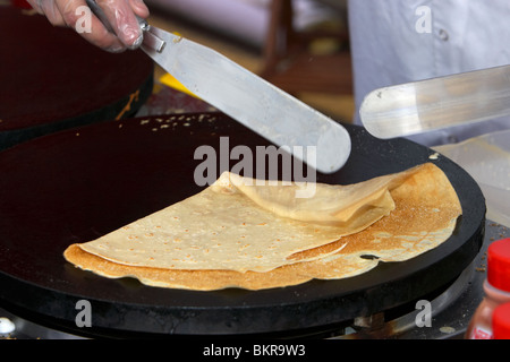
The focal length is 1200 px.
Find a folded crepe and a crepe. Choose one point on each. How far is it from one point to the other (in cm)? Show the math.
Folded crepe: pixel (279, 231), depth ≈ 98.8 cm
Crepe: pixel (333, 258), depth ≈ 92.7 cm
Offset across the image ≈ 4.5 cm
Depth offset = 98.8 - 92.7 = 6.1 cm
Straight-line distance = sqrt(offset across the image^2 + depth offset^2) = sqrt(4.5^2 + 6.1^2) = 7.6 cm
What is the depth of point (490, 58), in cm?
128.0
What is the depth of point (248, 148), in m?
1.11
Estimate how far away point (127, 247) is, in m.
0.94
